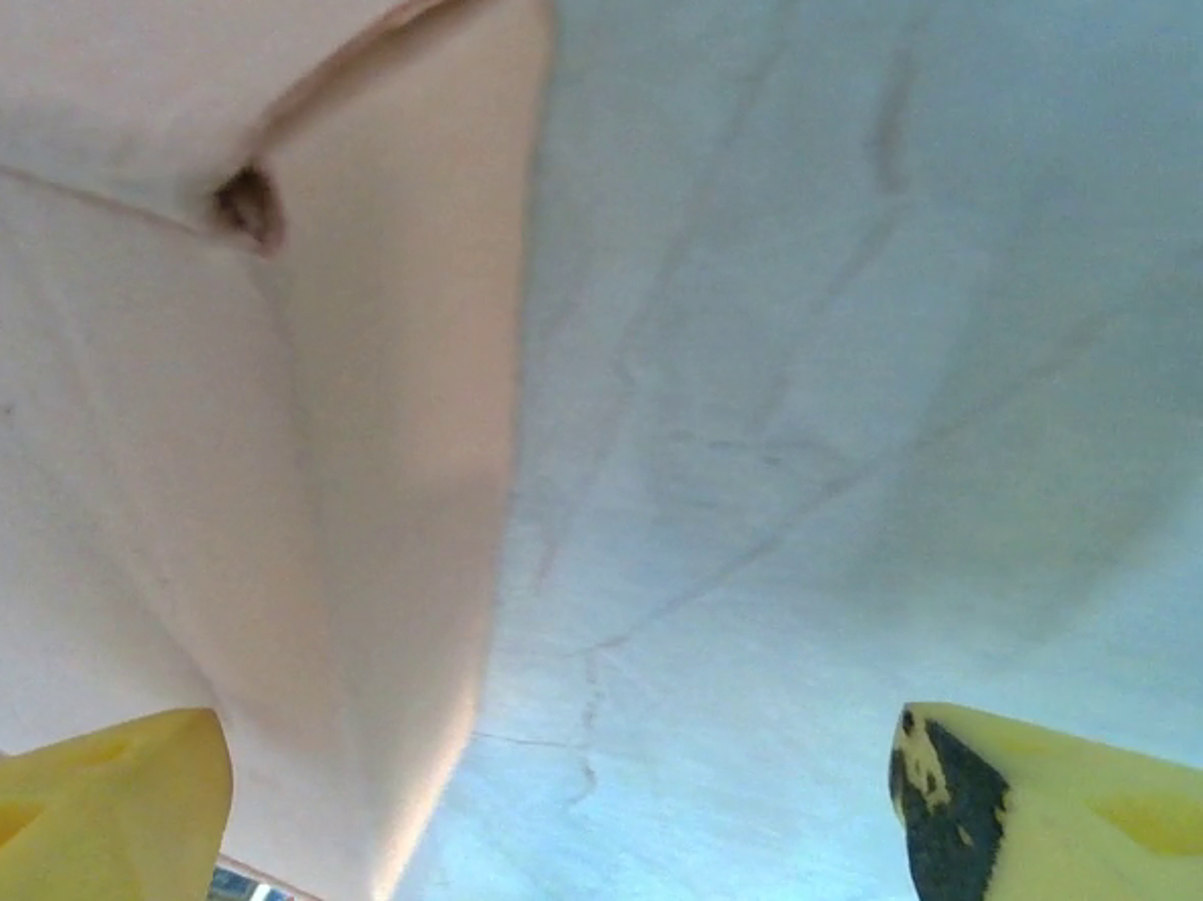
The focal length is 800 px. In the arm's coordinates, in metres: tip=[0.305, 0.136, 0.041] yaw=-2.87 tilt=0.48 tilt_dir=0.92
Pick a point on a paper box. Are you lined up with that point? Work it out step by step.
Paper box: at (218, 187)
Spot straight below the gripper: (638, 554)
Offset right in the picture: about -0.014 m
Offset up in the picture: about 0.070 m
Picture right, in the arm's axes = (cos(yaw), sin(yaw)) = (cos(-2.87), sin(-2.87)) = (-0.963, -0.268)
Picture up, in the arm's axes = (-sin(yaw), cos(yaw)) = (0.268, -0.963)
Move = offset right * picture right + offset up * picture up = -0.014 * (-0.963, -0.268) + 0.070 * (0.268, -0.963) = (0.032, -0.064) m
Goal = tip + move = (0.305, 0.136) + (0.032, -0.064) = (0.337, 0.072) m
Length of the move = sqrt(0.032^2 + (-0.064)^2) = 0.072 m
Lined up (within 0.02 m)? 0.072 >= 0.02, so no
